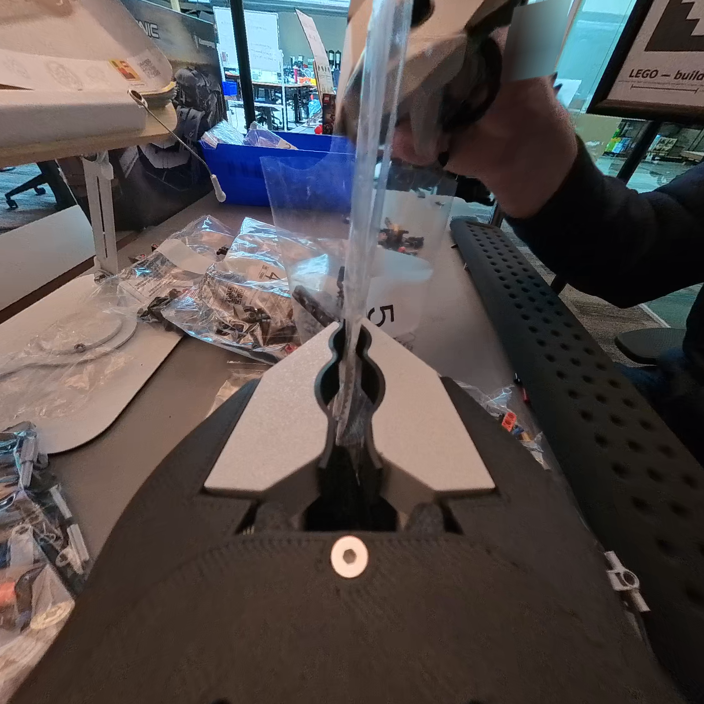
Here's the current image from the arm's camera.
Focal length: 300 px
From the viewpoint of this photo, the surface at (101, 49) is 23 cm away.
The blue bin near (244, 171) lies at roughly 55 cm from the camera.
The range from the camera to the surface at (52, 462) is 19 cm.
